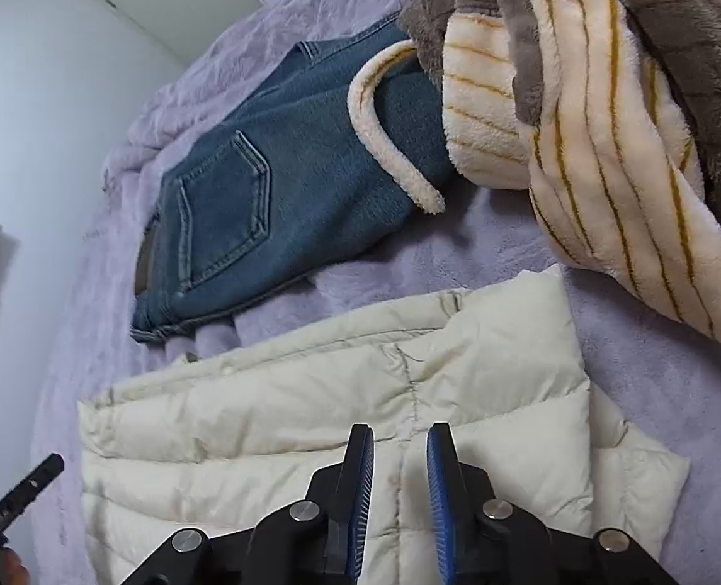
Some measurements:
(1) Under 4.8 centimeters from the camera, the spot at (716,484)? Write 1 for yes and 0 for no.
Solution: 0
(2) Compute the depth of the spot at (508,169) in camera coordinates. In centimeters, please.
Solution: 19.9 centimeters.
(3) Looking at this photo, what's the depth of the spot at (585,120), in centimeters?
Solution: 11.8 centimeters.
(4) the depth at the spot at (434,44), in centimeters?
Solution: 22.1 centimeters.
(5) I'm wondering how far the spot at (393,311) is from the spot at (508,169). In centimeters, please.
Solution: 10.3 centimeters.
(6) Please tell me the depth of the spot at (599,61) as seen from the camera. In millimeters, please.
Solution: 104 millimeters.
